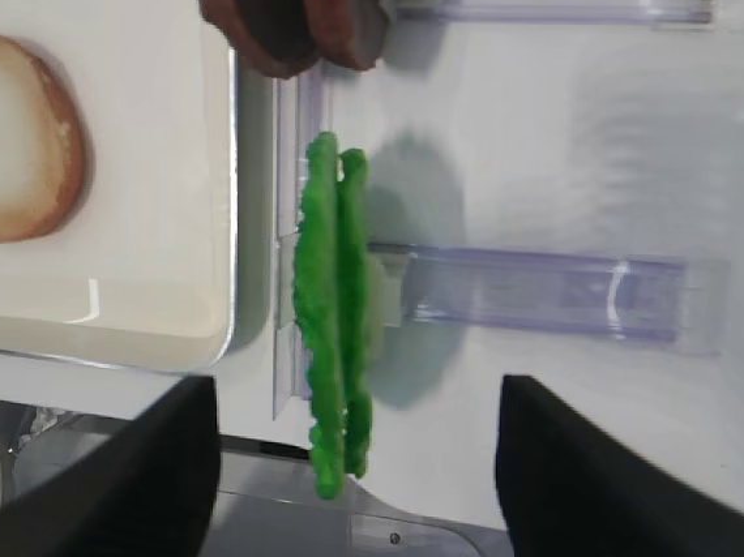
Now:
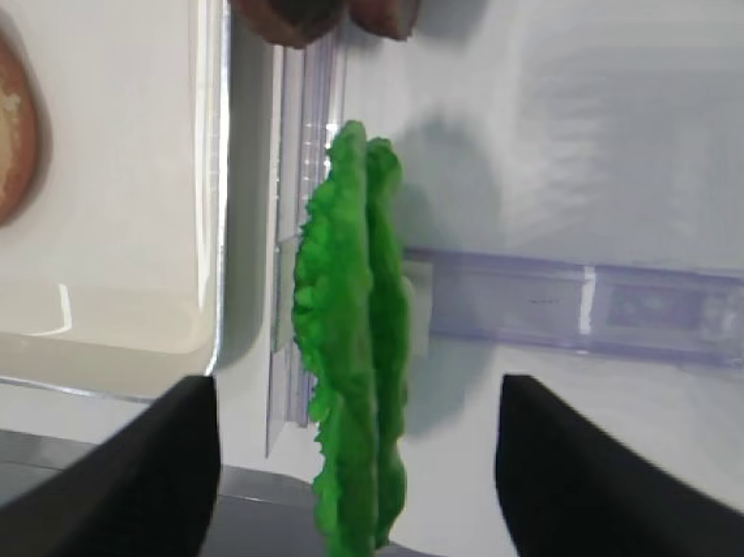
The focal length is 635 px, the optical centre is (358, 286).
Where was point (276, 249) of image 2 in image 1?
[277, 245]
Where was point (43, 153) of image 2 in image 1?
[88, 171]
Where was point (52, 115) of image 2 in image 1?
[96, 140]
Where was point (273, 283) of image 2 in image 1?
[276, 276]
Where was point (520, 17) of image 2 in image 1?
[473, 50]
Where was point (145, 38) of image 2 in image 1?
[171, 75]
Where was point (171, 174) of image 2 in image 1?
[191, 185]
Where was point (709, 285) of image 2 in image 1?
[642, 269]
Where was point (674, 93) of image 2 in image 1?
[602, 108]
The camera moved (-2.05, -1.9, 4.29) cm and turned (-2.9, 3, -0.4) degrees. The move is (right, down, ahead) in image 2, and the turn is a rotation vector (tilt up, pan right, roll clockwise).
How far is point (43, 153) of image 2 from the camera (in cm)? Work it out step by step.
In image 1: (88, 171)
Lens distortion: small
Corrected for the turn = (88, 171) rotated by (2.9, -3, 0.4) degrees = (46, 132)
Shift in y = 132 - 153 = -21 px
Pixels from centre = 132 - 286 = -154 px
Depth = (focal length × move down - pixels from centre × move ahead) / shift = (635 × (-1.9) - (-154) × 4.29) / (-21) = (-1206.5 - (-660.66)) / (-21) = -545.84 / (-21) = 26.0 cm
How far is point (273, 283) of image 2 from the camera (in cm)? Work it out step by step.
In image 1: (276, 276)
Lens distortion: small
Corrected for the turn = (276, 276) rotated by (2.9, -3, 0.4) degrees = (242, 243)
Shift in y = 243 - 283 = -40 px
Pixels from centre = 243 - 286 = -43 px
Depth = (focal length × move down - pixels from centre × move ahead) / shift = (635 × (-1.9) - (-43) × 4.29) / (-40) = (-1206.5 - (-184.47)) / (-40) = -1022.03 / (-40) = 25.6 cm
